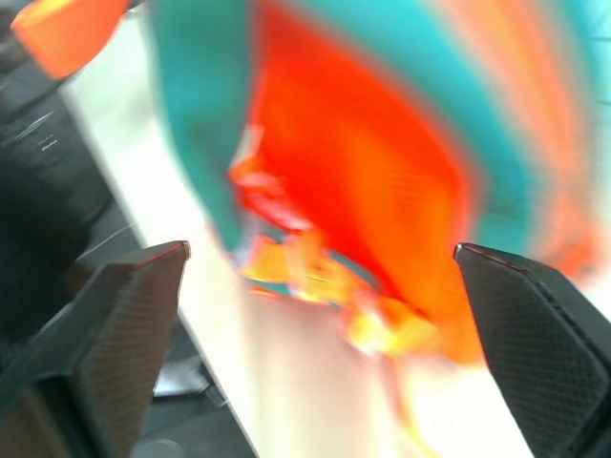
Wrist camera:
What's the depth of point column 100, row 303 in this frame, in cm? Relative to the camera, point column 100, row 303 sits at a depth of 6.4cm.
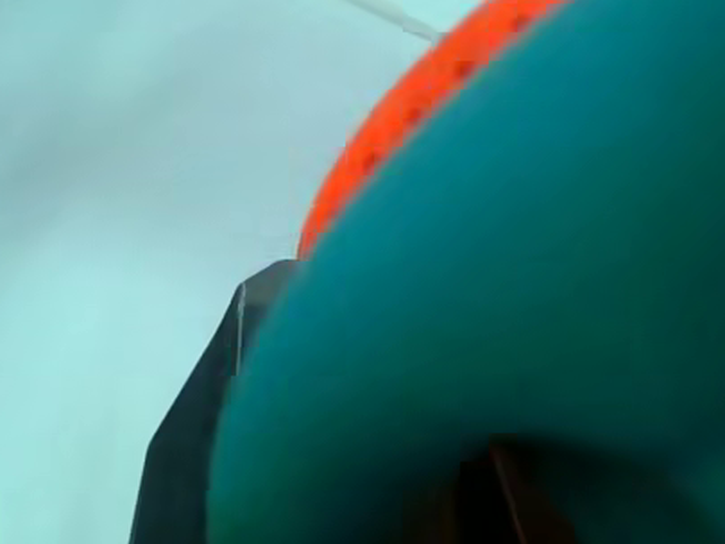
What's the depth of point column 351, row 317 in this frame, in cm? Relative to the camera, point column 351, row 317 sits at a depth of 6.3cm.
